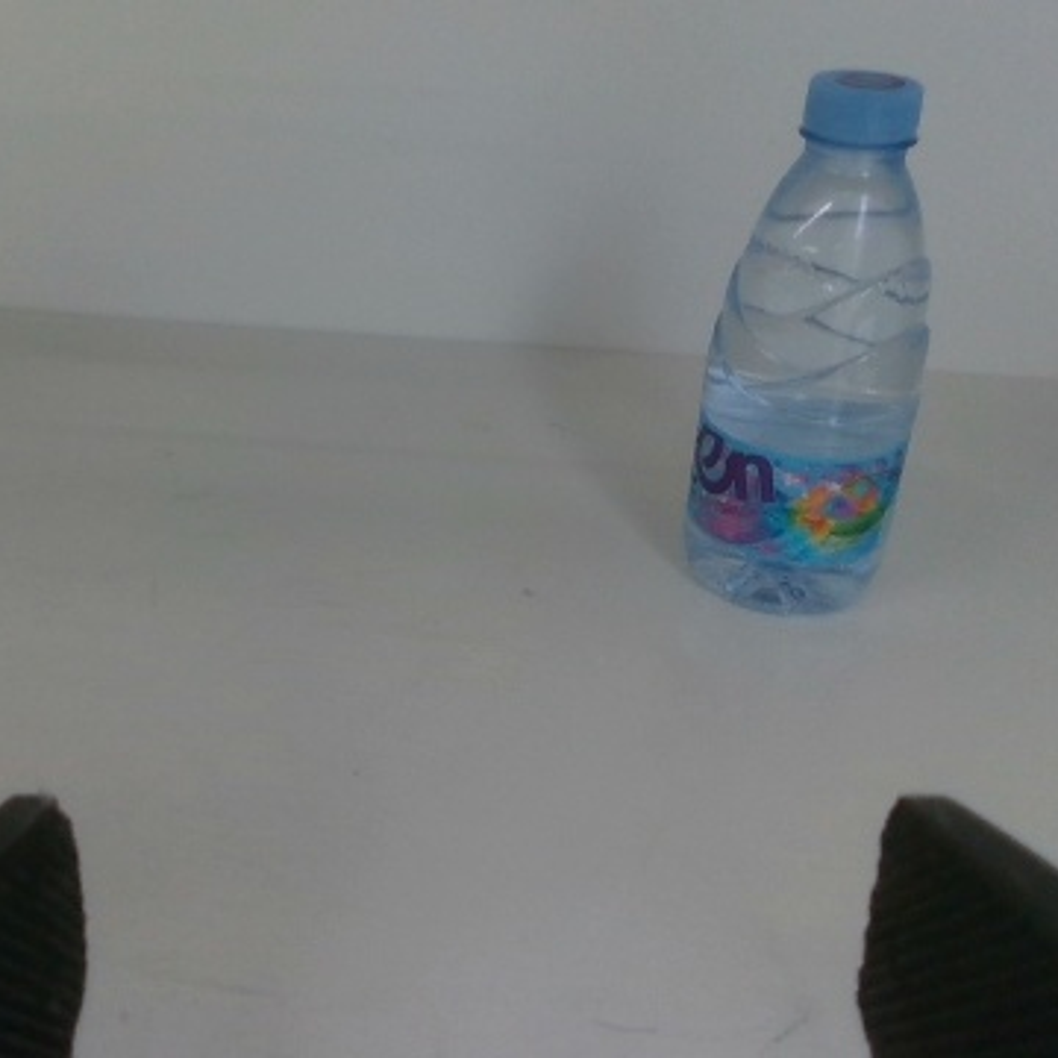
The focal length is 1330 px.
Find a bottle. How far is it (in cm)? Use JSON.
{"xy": [818, 336], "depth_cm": 38.5}
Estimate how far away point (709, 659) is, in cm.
41.8
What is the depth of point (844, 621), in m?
0.437
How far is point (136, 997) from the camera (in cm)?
30.2
